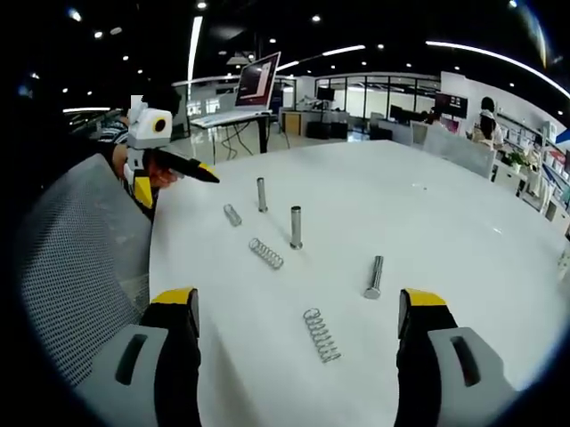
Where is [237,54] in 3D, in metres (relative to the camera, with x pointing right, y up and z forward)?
(-1.387, 3.959, 3.396)

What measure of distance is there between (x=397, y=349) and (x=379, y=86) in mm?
5722

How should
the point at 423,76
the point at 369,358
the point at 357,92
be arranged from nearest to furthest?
the point at 369,358
the point at 423,76
the point at 357,92

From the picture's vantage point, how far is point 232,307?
0.537ft

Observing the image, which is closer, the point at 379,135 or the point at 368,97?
the point at 379,135

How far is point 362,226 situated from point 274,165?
13.68 inches

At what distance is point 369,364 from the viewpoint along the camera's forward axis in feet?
0.351

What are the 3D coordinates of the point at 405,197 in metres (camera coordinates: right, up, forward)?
(0.246, 0.029, 0.357)

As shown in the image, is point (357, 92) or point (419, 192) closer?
point (419, 192)

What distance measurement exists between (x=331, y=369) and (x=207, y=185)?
1.450 ft

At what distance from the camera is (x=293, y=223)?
0.225m

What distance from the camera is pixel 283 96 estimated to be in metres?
4.826

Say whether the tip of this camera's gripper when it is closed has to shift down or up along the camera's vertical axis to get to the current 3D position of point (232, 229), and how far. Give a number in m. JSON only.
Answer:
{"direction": "up", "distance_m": 0.034}

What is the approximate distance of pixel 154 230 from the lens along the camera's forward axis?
0.273 metres

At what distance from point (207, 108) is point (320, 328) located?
5.399m

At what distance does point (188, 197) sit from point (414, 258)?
438mm

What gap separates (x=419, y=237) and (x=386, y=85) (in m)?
5.520

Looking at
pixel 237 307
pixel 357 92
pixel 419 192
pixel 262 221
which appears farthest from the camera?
pixel 357 92

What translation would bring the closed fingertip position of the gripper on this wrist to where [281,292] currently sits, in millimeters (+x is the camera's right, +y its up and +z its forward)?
(-15, -22, 55)

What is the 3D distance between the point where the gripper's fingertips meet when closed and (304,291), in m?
0.061

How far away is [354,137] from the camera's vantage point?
3.976 metres

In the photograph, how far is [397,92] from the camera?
3.711 metres

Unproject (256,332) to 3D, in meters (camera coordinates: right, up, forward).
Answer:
(-0.032, -0.108, 0.141)

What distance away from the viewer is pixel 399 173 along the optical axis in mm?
490

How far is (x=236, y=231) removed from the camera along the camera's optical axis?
0.889 feet

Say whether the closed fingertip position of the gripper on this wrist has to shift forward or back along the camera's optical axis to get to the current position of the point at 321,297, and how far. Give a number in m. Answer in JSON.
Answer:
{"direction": "forward", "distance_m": 0.048}

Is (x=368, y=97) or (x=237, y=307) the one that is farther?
(x=368, y=97)
